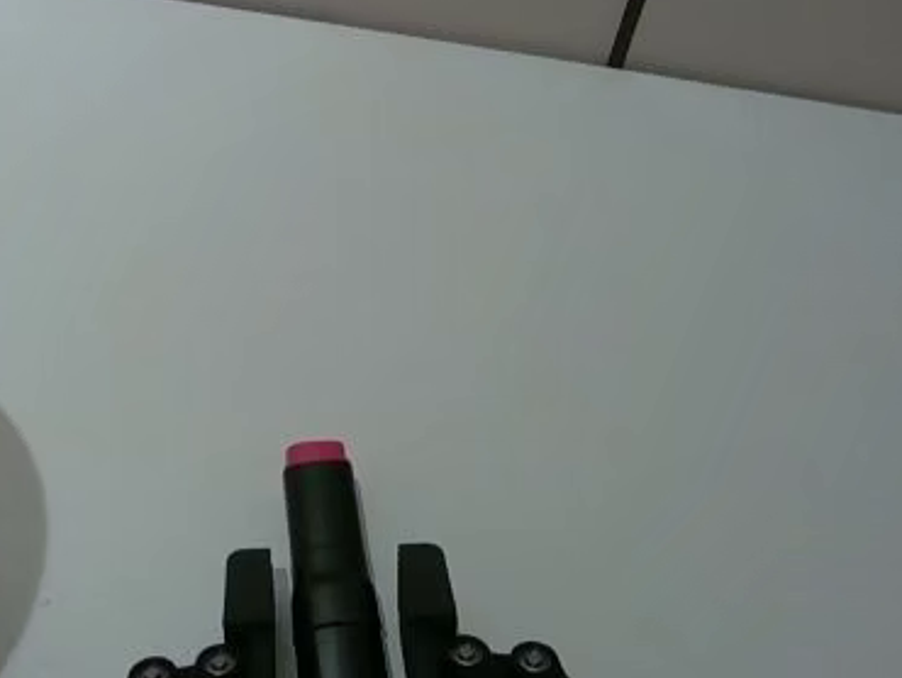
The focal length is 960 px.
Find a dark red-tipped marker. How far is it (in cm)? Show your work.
Pixel: (320, 491)
Opposite edges: (293, 616), (375, 604)
Size in pixels = sqrt((375 - 293)^2 + (616 - 604)^2) = 83 px
True size ≈ 1.3 cm
Distance = focal length * true size / size in pixels = 960 * 1.3 / 83 = 15.0 cm
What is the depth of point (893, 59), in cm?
25.3
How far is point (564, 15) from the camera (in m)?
0.265
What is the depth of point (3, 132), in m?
0.255
